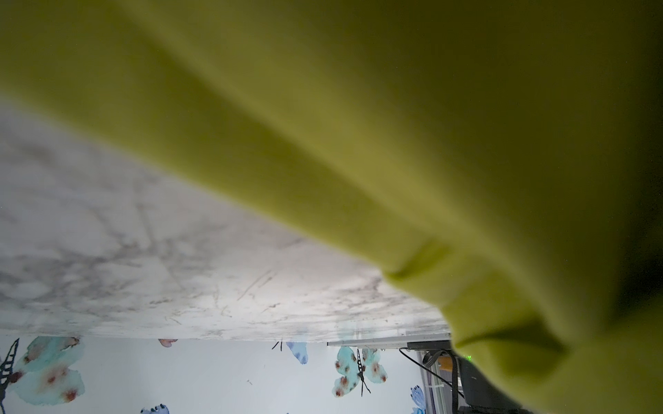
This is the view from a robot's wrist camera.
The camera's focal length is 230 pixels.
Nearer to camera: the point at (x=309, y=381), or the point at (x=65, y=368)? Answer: point at (x=65, y=368)
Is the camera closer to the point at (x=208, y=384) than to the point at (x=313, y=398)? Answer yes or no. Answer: yes
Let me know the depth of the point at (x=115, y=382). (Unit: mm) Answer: 496
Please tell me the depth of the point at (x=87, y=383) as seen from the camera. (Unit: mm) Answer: 475
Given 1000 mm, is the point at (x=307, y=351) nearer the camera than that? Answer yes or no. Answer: yes
